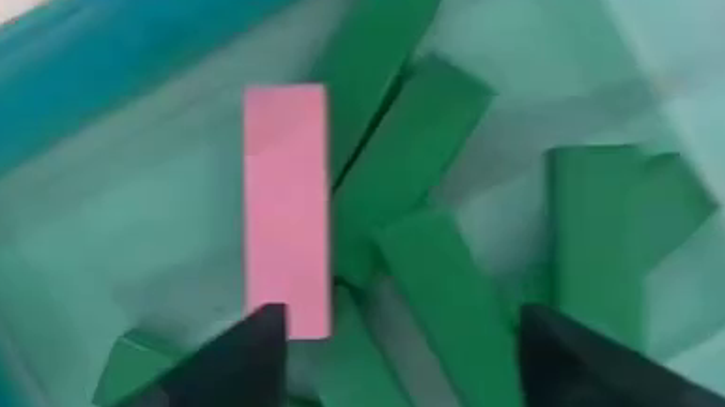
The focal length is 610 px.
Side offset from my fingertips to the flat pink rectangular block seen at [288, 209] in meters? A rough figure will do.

0.03 m to the left

